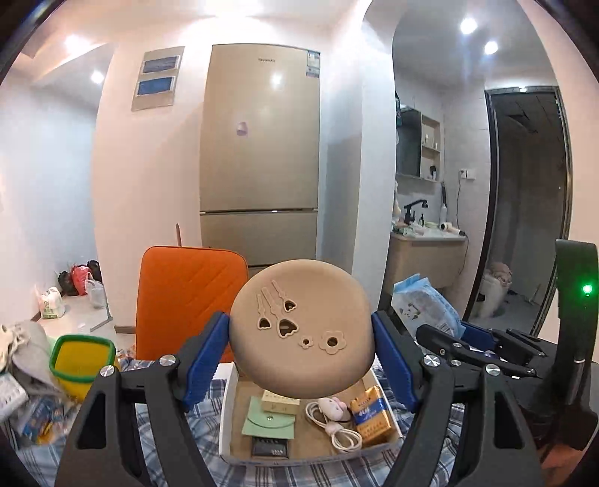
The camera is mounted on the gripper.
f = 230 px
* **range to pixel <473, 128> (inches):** 53.7
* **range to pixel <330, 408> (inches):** 11.0
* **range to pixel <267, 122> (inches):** 34.0
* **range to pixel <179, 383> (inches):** 2.6
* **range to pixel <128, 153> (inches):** 43.3
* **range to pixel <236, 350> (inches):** 4.0
